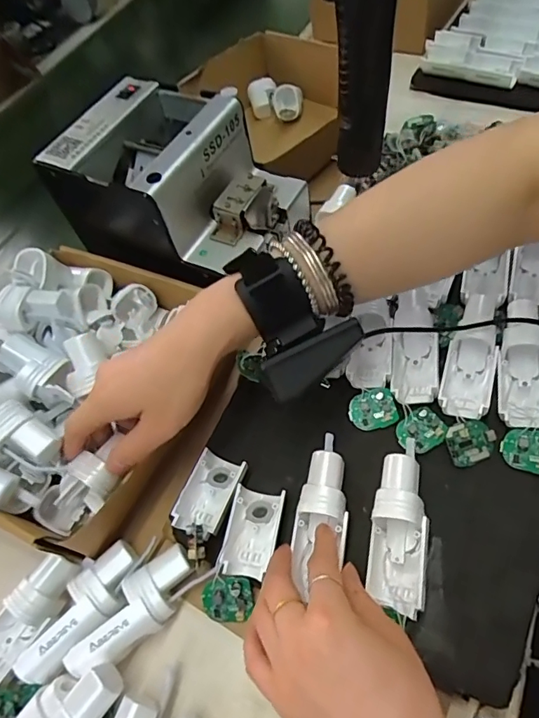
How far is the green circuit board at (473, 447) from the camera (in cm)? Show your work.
Edge pixels: (445, 440), (496, 440)
Real span ≈ 3.6 cm
Apparent span = 496 - 445 = 51 px
Focal length ≈ 470 px
Depth = focal length * real span / apparent span = 470 * 3.6 / 51 = 33.2 cm
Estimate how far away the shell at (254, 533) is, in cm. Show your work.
Edge pixels: (283, 490), (257, 581)
Real span ≈ 6.4 cm
Apparent span = sqrt((283 - 257)^2 + (581 - 490)^2) = 95 px
Depth = focal length * real span / apparent span = 470 * 6.4 / 95 = 31.7 cm
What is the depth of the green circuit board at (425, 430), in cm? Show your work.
Edge pixels: (435, 413), (403, 448)
Real span ≈ 3.5 cm
Apparent span = sqrt((435 - 403)^2 + (448 - 413)^2) = 47 px
Depth = focal length * real span / apparent span = 470 * 3.5 / 47 = 35.0 cm
